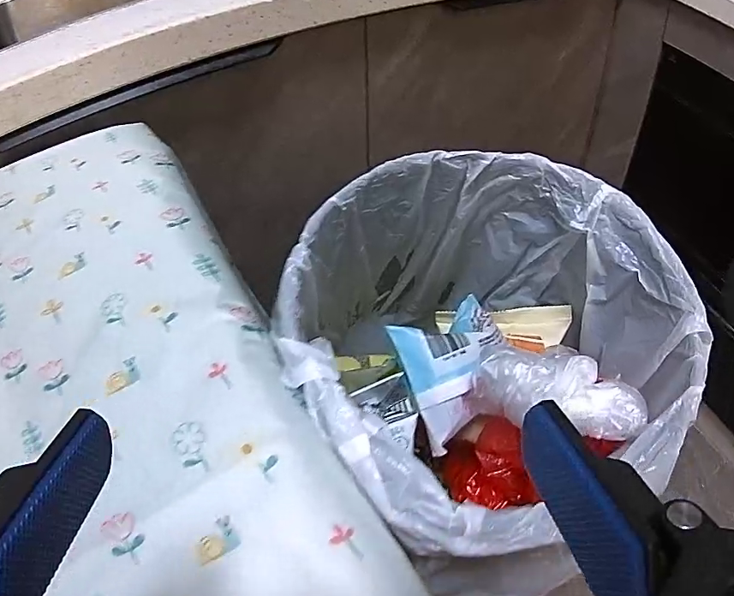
How far does the spot at pixel (x=387, y=262) lie from the point of view of this shot? No need to be exact.
40 centimetres.
Estimate the real-world distance between the spot at pixel (x=487, y=474) and the spot at pixel (x=680, y=459). No need to be exact.
88 centimetres.
What's the straight distance from the spot at pixel (x=387, y=262) over to the spot at pixel (x=492, y=270)? No need to be exact.
9 centimetres.
